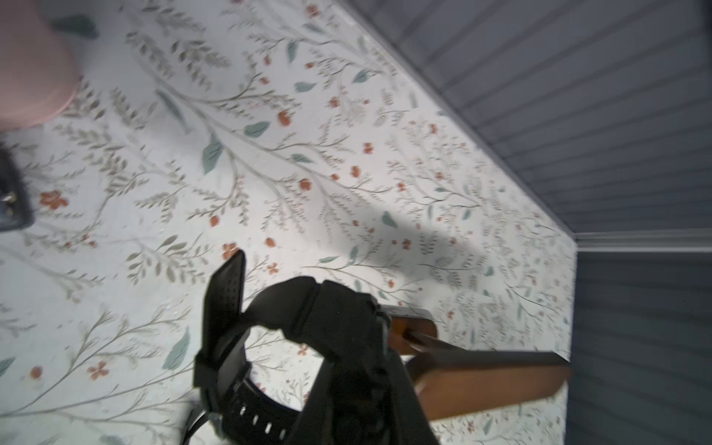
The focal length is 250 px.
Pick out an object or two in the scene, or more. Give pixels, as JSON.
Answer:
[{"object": "black watch", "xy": [246, 370]}]

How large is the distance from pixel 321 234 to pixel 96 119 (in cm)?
21.7

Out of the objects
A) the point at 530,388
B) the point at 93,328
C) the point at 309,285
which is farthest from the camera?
the point at 530,388

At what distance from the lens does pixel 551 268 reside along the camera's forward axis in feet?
2.00

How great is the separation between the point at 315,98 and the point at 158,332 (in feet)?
0.91

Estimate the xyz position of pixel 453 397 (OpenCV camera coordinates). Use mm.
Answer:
(71, 118, 179)

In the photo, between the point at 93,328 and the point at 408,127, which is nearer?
the point at 93,328

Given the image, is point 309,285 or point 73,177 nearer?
point 309,285

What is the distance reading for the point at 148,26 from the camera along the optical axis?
0.742 ft

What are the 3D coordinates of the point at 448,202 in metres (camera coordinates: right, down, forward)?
(0.158, -0.031, 0.425)

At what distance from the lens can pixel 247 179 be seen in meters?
0.26

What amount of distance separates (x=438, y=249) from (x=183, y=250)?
34.1 centimetres

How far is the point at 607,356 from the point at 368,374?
2.831 ft

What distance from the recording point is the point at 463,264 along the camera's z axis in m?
0.43

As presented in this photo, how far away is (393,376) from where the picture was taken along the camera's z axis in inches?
2.76

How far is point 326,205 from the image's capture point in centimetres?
30.5

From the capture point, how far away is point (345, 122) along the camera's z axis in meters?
0.33

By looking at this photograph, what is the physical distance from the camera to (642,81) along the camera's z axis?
1.106 ft
